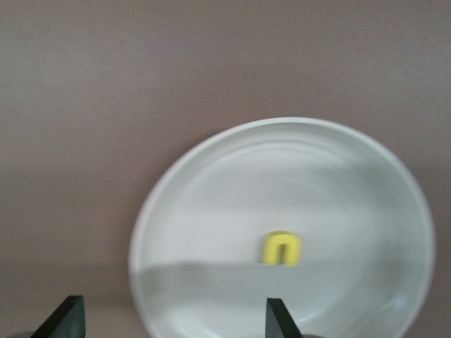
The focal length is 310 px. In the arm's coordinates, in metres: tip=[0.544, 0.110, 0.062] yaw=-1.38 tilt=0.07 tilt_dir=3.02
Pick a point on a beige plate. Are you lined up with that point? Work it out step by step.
Beige plate: pixel (179, 198)
Spot straight below the gripper: (183, 260)
Error right in the picture ≈ -0.002 m
Error up in the picture ≈ 0.046 m
Picture right, in the arm's axes = (cos(yaw), sin(yaw)) = (cos(-1.38), sin(-1.38)) = (0.190, -0.982)
Picture up, in the arm's axes = (-sin(yaw), cos(yaw)) = (0.982, 0.190)
Move = error right × picture right + error up × picture up = -0.002 × (0.190, -0.982) + 0.046 × (0.982, 0.190) = (0.045, 0.011) m
Goal = tip + move = (0.544, 0.110) + (0.045, 0.011) = (0.589, 0.121) m
Length of the move = √(0.045² + 0.011²) = 0.046 m
Lined up (within 0.02 m)? 0.046 ≥ 0.02, so no
